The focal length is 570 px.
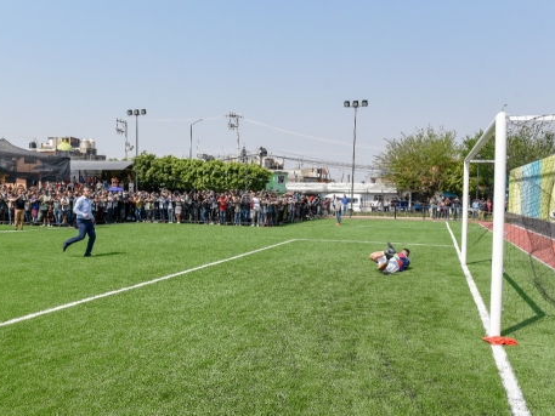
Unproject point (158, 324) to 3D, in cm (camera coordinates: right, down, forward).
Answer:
(-144, 141, 681)

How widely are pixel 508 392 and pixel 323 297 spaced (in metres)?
4.19

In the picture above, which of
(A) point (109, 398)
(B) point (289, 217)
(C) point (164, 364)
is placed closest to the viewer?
(A) point (109, 398)

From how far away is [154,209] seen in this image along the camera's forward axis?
30.9 m

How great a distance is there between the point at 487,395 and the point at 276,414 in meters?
1.77

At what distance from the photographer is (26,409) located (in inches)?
161

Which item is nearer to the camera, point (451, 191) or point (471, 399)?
point (471, 399)

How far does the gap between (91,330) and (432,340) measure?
386 centimetres

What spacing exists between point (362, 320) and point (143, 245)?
35.1 ft

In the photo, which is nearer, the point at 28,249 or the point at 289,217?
the point at 28,249

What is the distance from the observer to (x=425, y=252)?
16.3m

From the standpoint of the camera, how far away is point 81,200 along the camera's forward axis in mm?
13331

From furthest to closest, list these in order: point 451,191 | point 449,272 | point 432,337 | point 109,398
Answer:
1. point 451,191
2. point 449,272
3. point 432,337
4. point 109,398

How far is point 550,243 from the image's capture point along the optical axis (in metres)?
9.86

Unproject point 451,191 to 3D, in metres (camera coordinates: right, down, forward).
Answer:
(17.86, -1.75, 60.27)

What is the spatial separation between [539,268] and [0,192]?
2625cm

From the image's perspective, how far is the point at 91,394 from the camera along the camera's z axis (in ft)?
14.5

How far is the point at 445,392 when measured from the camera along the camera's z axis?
15.6ft

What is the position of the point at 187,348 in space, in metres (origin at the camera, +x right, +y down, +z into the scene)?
(-0.92, 1.45, 5.79)

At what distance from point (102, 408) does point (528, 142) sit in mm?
8569

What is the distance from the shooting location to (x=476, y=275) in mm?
11725

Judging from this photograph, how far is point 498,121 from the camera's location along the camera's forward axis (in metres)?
7.00

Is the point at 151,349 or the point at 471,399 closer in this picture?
the point at 471,399
